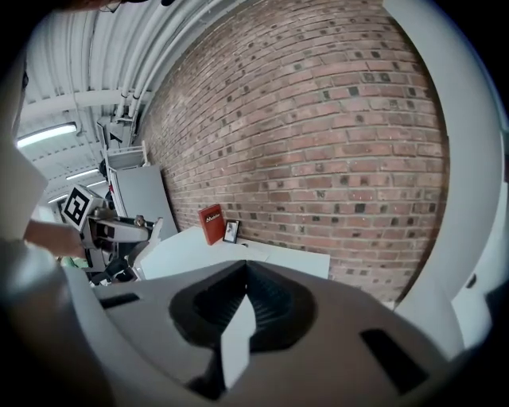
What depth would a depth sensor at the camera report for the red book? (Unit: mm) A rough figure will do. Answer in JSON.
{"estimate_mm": 780}
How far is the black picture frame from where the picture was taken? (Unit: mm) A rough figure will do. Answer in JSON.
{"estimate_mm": 786}
